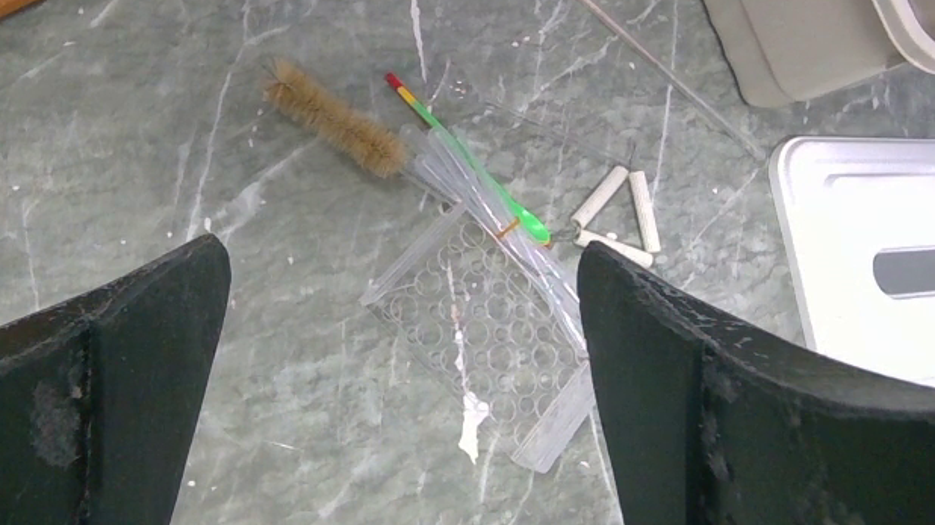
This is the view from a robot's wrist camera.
In the camera's view, which direction should the gripper travel to reach the bristle brush at (336, 118), right or left?
left
If the arm jogs its gripper a bit to the left in the camera image, does that move it away from or toward the white triangle at (619, 218)?
away from
In the camera view, does sliding the thin rod at (664, 70) toward the bristle brush at (336, 118) mean moving it left or right?
left
Which side of centre would the white triangle at (619, 218) appear on in a copy of this photo wrongly mirrored left-to-right twice, left or right?
right
If the image is revealed gradually from the bottom up, which of the white triangle at (619, 218) or the bristle brush at (336, 118) appears first?
the white triangle
Zoomed in at the bottom of this image and scrolling up, which of the thin rod at (664, 70) or the white triangle at (619, 218) comes into view first?
the white triangle
